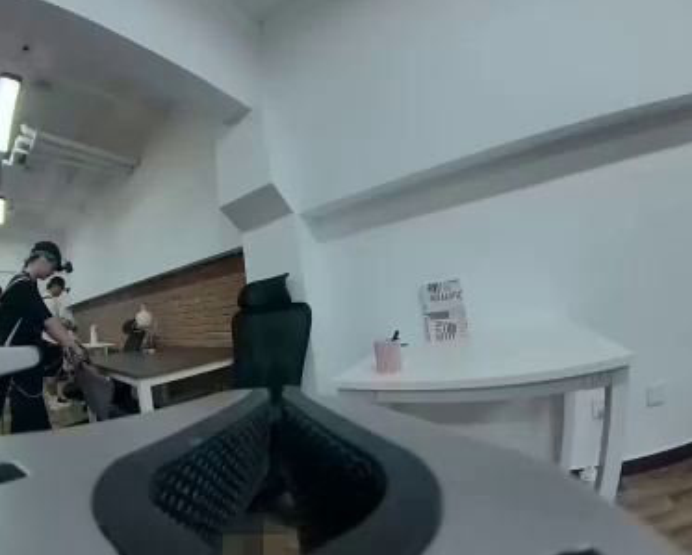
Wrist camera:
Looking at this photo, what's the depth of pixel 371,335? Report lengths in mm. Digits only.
1435

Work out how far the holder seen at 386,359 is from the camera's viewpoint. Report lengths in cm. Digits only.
86.7

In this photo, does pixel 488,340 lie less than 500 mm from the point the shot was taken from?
no

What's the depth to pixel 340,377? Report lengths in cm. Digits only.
86.0

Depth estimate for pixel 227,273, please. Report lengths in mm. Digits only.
1920

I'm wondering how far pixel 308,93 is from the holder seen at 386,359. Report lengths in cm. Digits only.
146.2

